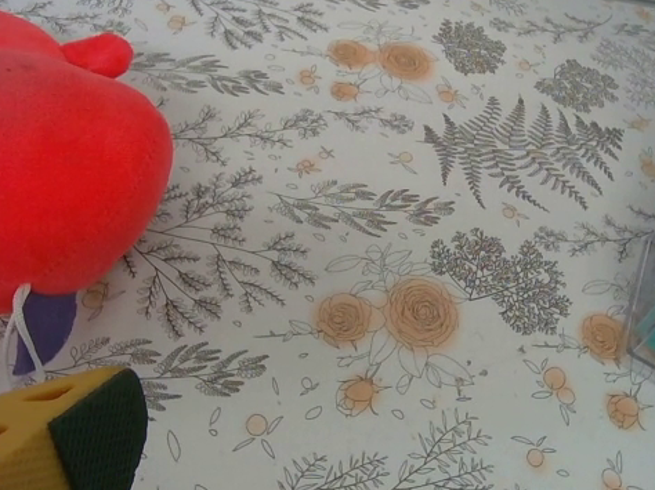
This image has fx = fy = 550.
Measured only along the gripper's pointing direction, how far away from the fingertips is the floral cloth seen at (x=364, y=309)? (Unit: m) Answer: Looking down the gripper's axis, the fingertips are behind the floral cloth seen at (x=364, y=309) by 0.161 m.
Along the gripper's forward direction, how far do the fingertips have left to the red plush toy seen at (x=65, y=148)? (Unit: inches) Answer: The approach depth from the fingertips to the red plush toy seen at (x=65, y=148) is about 4.5 in.
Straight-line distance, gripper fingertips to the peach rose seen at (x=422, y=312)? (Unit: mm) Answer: The peach rose seen at (x=422, y=312) sits 201 mm from the gripper's fingertips.
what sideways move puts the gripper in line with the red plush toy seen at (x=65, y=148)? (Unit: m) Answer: The left/right displacement of the red plush toy seen at (x=65, y=148) relative to the tool tip is 0.123 m to the left.
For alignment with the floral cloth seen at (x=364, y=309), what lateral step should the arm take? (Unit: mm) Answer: The left-right offset of the floral cloth seen at (x=364, y=309) with respect to the end effector is 19 mm to the left.
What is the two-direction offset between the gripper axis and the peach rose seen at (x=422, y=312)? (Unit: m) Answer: The in-plane displacement from the gripper axis to the peach rose seen at (x=422, y=312) amounts to 0.012 m to the right and 0.113 m down.
